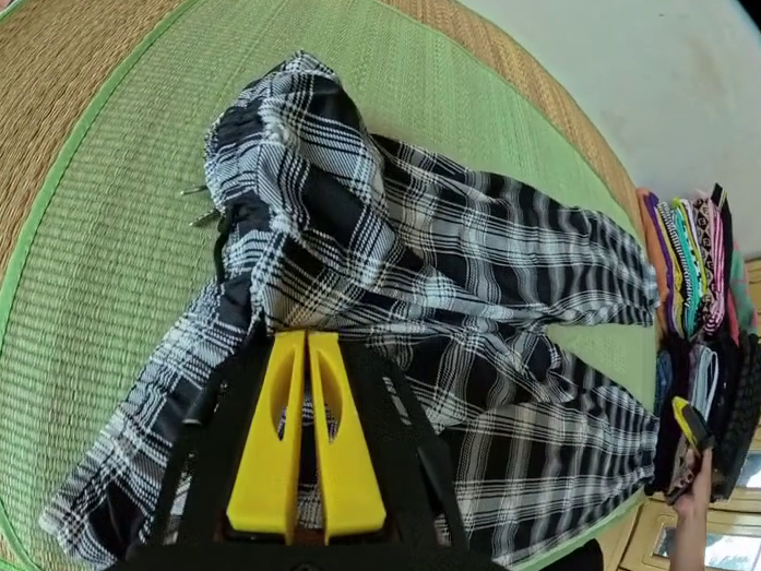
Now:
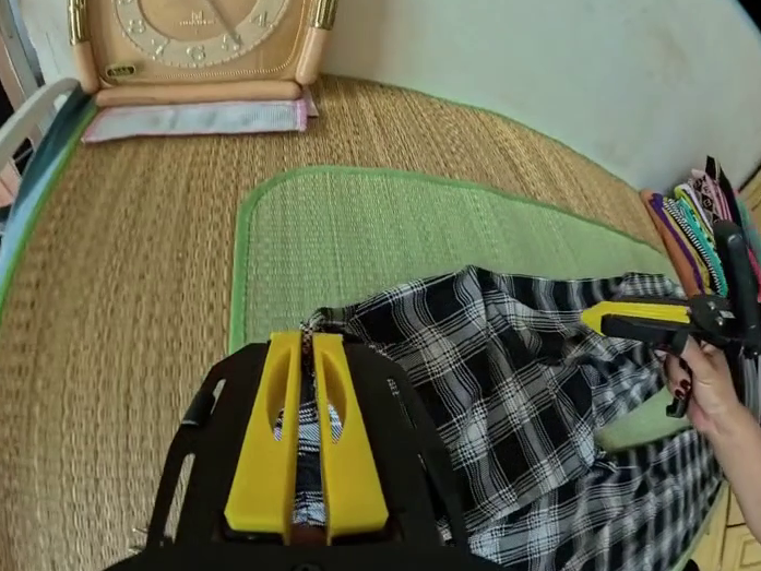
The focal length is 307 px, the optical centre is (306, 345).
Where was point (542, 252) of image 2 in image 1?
[492, 102]
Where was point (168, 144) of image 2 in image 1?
out of view
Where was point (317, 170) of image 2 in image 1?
out of view
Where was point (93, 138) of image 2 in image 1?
out of view
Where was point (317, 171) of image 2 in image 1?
out of view
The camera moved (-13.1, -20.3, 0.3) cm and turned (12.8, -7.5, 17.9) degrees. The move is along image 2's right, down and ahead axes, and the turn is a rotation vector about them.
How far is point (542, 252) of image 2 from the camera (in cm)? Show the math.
Match in image 1: (492, 102)
Lens distortion: too large to triangulate
Depth by eye ≈ 33.7 cm
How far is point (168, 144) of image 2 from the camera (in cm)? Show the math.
Match in image 1: out of view, so can't triangulate
Depth by eye ≈ 32.6 cm
